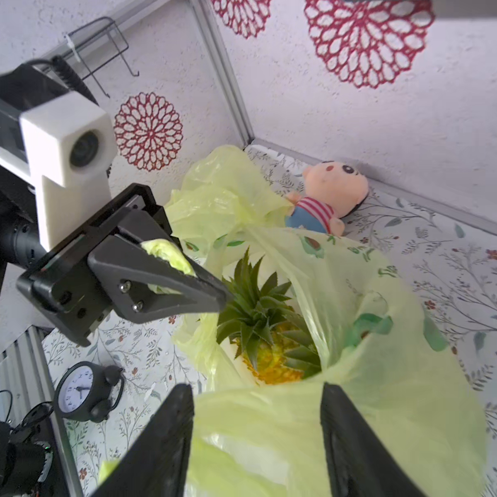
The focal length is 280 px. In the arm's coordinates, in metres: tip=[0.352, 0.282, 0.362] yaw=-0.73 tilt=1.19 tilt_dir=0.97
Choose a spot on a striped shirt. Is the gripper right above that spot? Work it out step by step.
Striped shirt: pixel (317, 211)
Going straight down, the gripper lands at: (346, 472)
Error right in the image ~ 0.025 m (measured parallel to the ground, though from here the point appears left of the landing spot)
Error up in the image ~ 0.339 m
Image right, in the arm's axes = (cos(yaw), sin(yaw)) = (cos(-0.73), sin(-0.73)) = (0.745, -0.667)
Image up, in the arm's axes = (-sin(yaw), cos(yaw)) = (0.667, 0.745)
Move = error right * image right + error up * image up = 0.025 * (0.745, -0.667) + 0.339 * (0.667, 0.745) = (0.245, 0.236) m
Target = tip + move = (0.352, 0.282) + (0.245, 0.236) = (0.597, 0.518) m
Distance to move = sqrt(0.245**2 + 0.236**2) = 0.340 m
Lined up (within 0.02 m)? 0.340 >= 0.02, so no
